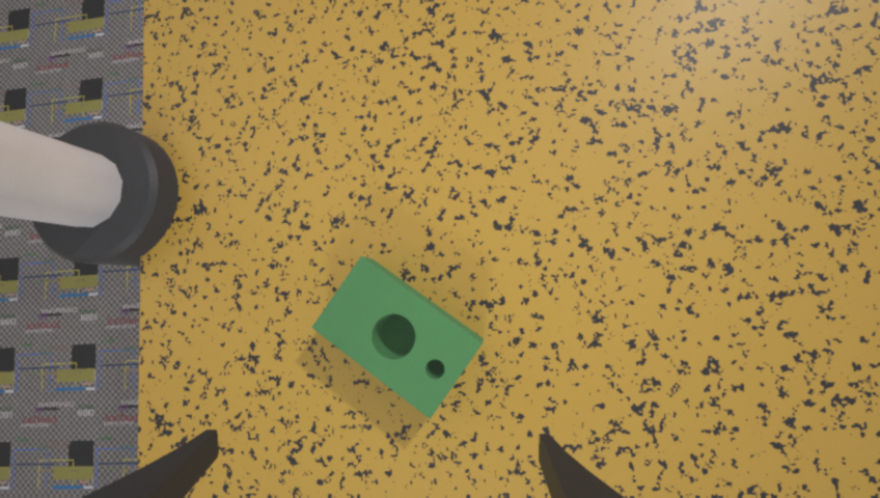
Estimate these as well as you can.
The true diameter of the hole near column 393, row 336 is 0.9 inches.
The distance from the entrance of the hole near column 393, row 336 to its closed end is 0.8 inches.
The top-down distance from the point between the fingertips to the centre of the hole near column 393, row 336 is 1.1 inches.
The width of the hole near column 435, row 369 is 0.4 inches.
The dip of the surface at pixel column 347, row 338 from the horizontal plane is 0°.
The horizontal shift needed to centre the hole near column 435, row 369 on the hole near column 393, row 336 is 1.1 inches.
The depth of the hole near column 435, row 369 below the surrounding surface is 0.5 inches.
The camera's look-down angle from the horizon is 81°.
